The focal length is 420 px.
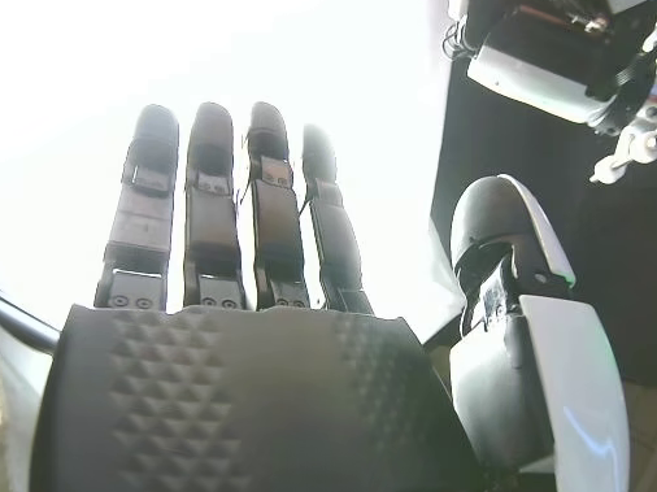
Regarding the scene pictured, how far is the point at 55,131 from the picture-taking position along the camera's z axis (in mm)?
357

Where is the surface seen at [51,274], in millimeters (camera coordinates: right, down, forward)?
(-265, 27, 403)

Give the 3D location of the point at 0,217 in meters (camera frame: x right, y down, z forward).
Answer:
(-0.279, -0.025, 0.362)

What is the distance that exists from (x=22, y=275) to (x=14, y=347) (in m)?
0.094

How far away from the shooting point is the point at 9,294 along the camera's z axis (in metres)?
0.390

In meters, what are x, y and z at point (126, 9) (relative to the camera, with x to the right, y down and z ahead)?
(-0.160, -0.188, 0.345)

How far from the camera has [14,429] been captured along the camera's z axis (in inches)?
18.46

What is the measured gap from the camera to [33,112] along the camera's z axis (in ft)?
1.127

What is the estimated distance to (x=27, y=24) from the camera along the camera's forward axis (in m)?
0.320

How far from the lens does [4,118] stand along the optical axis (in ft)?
1.105

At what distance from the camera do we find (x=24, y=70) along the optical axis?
0.330 metres

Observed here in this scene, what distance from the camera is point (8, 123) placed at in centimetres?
33.9

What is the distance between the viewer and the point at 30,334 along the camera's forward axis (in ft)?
1.349

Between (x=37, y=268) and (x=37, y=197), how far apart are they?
0.228ft
